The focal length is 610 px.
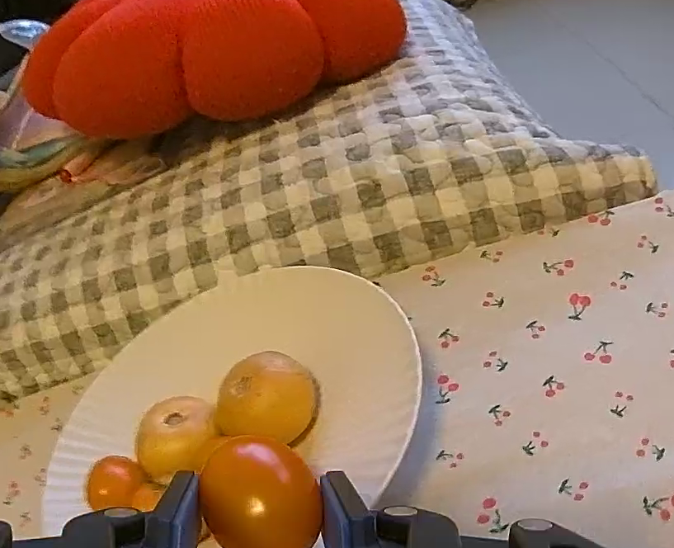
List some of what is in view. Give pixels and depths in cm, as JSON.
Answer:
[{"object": "orange tomato", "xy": [261, 514], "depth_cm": 12.5}]

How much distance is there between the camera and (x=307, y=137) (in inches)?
17.25

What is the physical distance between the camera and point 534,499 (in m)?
0.244

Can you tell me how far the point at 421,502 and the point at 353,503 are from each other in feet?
0.546

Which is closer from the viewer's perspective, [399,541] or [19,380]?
[399,541]

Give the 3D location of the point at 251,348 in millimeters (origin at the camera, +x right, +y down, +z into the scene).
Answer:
(-49, 43, 350)

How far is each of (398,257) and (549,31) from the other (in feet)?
5.012

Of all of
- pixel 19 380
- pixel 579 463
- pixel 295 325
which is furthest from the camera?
pixel 19 380

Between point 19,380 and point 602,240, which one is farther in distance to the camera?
point 19,380

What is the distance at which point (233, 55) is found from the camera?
44.9cm

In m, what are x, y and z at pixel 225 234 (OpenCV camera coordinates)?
(-0.074, -0.027, 0.408)

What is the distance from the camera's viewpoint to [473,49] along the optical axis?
580 mm

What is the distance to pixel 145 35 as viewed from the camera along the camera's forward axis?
0.452 meters

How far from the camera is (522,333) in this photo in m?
0.320

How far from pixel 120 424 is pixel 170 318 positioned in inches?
2.95

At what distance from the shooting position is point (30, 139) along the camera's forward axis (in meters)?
0.623

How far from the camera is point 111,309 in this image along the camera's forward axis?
421mm

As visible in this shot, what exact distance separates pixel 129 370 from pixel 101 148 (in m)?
0.341
